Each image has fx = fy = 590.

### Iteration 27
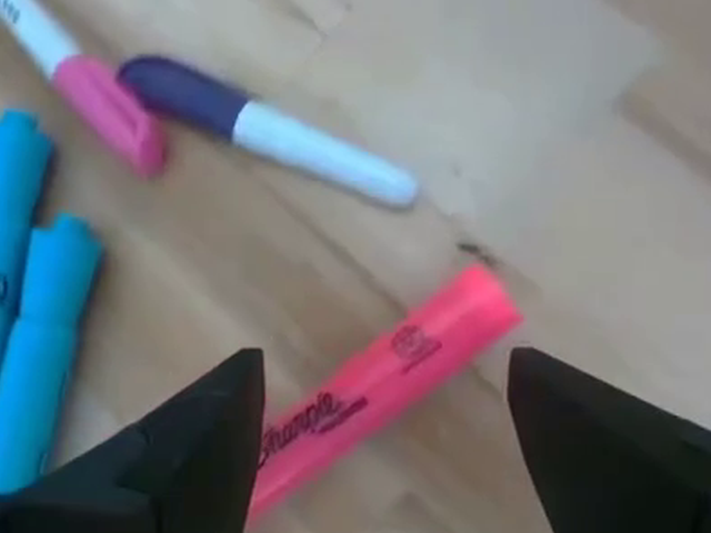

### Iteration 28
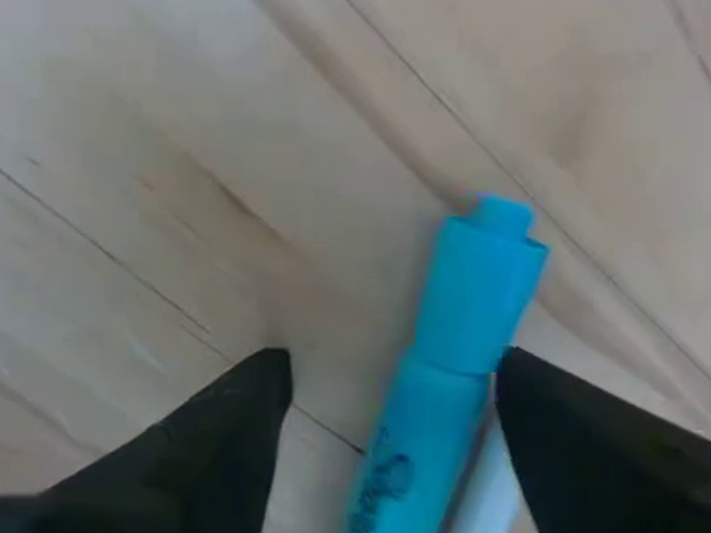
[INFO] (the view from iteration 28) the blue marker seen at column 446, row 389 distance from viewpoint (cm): 9.9
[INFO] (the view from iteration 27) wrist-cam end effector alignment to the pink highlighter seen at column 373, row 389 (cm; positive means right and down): [+0.0, +2.2]
